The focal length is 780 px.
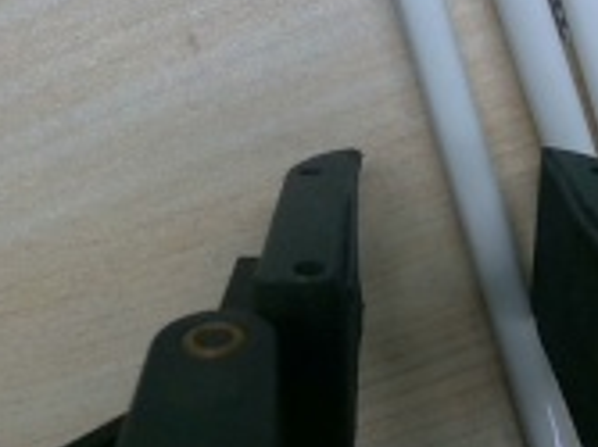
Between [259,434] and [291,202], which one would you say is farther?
[291,202]

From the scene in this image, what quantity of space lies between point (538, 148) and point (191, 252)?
0.052 metres

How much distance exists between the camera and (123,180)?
0.380 feet

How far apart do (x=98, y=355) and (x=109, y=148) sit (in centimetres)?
3.0

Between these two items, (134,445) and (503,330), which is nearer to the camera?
(134,445)

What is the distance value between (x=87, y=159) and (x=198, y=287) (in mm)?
25

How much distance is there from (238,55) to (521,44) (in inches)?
1.59

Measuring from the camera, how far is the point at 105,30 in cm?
11.4

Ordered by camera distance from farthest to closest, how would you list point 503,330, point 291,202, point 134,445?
point 503,330 → point 291,202 → point 134,445

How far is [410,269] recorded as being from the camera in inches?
4.42

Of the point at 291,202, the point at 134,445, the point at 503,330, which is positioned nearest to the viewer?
the point at 134,445

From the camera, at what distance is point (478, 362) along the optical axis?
11.2cm

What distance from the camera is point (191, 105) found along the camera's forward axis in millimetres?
114

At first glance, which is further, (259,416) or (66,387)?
(66,387)

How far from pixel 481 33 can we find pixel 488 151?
1.7cm

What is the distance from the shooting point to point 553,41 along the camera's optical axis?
0.104 metres

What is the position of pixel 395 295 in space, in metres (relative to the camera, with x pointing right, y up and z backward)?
(0.014, -0.010, -0.113)

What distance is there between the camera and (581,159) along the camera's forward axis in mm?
93

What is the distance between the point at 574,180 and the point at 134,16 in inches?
2.64

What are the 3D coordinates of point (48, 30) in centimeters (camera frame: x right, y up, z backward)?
(-3.6, 2.8, -11.5)

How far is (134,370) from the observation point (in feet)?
0.387

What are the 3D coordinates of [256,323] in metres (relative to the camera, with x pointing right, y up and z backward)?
(-0.004, -0.009, -0.072)

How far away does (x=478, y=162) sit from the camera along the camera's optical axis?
0.358 ft
